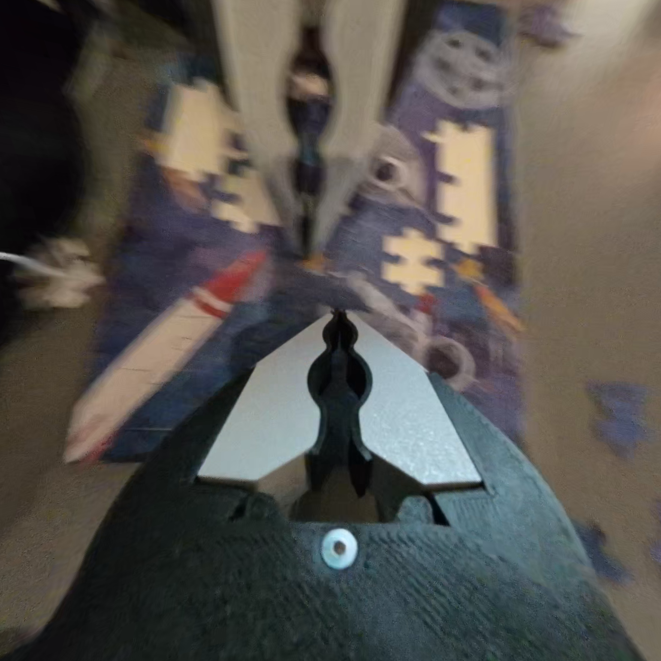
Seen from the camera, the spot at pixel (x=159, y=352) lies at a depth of 149 mm.
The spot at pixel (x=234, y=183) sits 171 mm from the camera.
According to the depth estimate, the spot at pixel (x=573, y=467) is 150 mm from the camera.
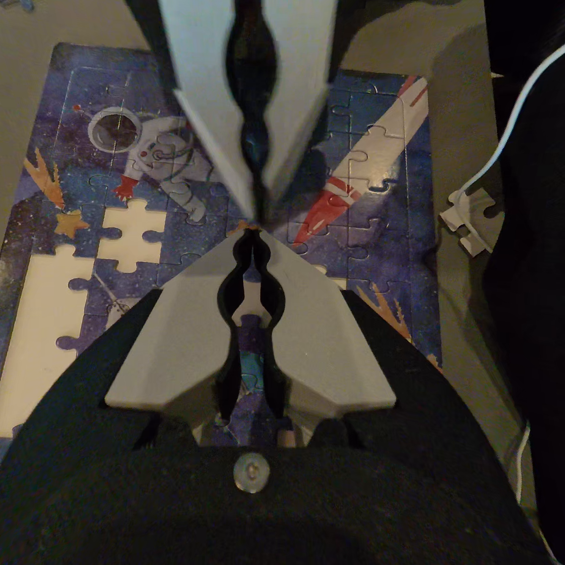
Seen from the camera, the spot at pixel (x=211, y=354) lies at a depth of 75 mm.
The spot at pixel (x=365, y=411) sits 67 mm from the camera.
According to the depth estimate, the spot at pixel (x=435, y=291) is 161 mm from the camera.
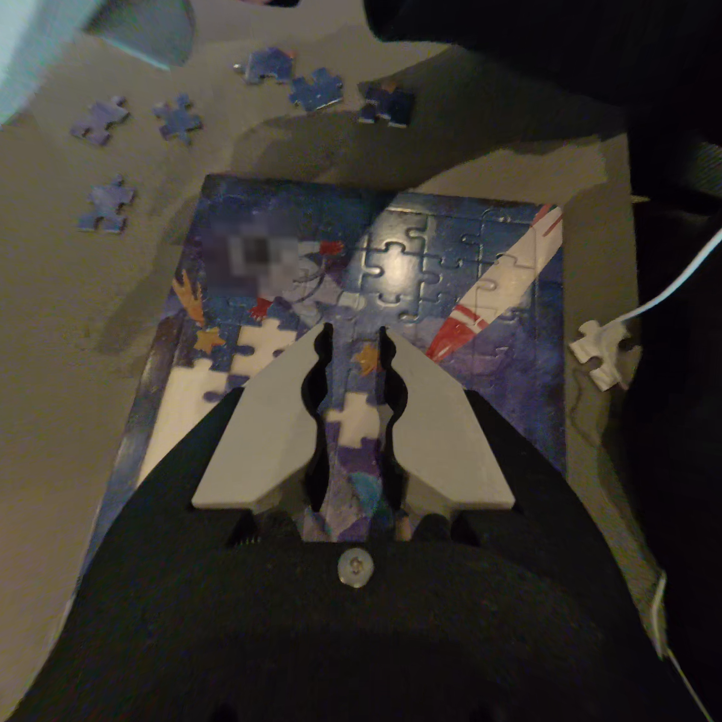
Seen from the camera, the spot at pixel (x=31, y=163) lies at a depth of 196 mm.
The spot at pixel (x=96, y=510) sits 144 mm from the camera.
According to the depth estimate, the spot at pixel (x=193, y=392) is 157 mm from the camera.
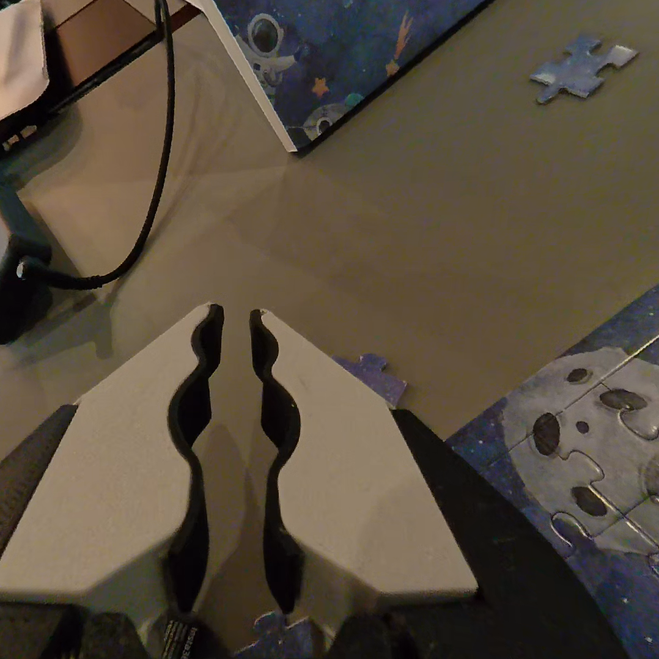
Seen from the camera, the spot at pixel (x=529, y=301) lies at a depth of 194 mm.
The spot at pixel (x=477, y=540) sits 74 mm from the camera.
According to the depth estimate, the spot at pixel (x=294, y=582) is 71 mm from the camera.
